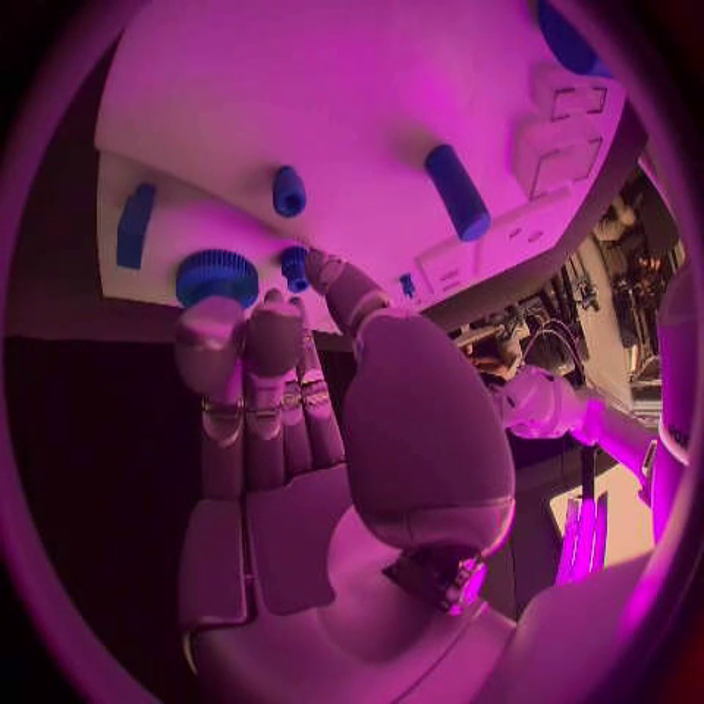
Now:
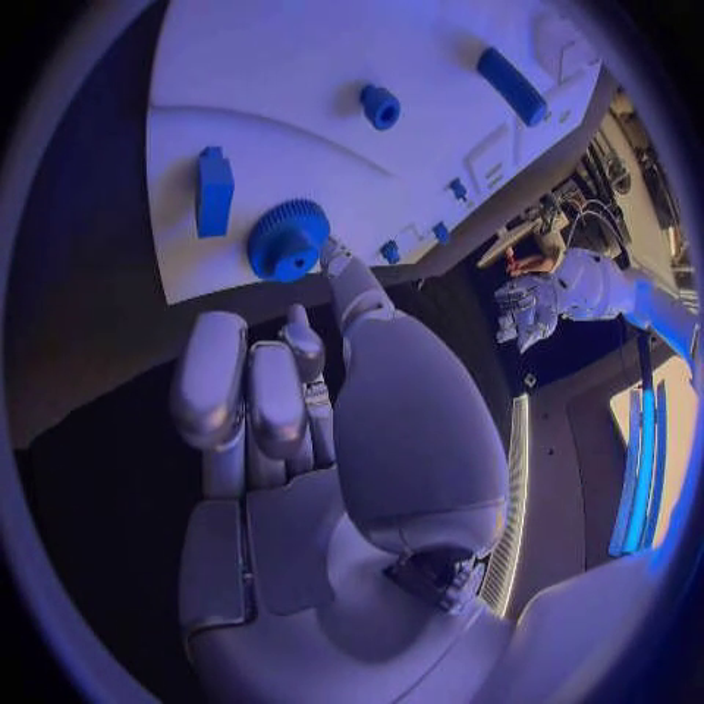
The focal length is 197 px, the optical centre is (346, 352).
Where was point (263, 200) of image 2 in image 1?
[191, 241]
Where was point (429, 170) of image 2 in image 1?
[372, 259]
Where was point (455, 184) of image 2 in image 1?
[405, 278]
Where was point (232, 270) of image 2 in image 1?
[162, 291]
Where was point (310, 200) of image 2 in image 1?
[239, 255]
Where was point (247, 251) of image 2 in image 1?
[175, 279]
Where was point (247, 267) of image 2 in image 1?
[176, 293]
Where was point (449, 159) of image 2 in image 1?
[397, 253]
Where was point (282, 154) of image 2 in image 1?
[209, 207]
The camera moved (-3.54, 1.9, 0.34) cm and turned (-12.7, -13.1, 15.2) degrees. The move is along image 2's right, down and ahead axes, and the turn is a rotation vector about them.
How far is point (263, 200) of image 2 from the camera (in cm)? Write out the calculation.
Match in image 1: (191, 241)
Lens distortion: too large to triangulate
Estimated depth ≈ 9.1 cm
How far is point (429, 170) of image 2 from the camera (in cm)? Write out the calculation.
Match in image 1: (372, 259)
Lens distortion: too large to triangulate
Estimated depth ≈ 12.9 cm
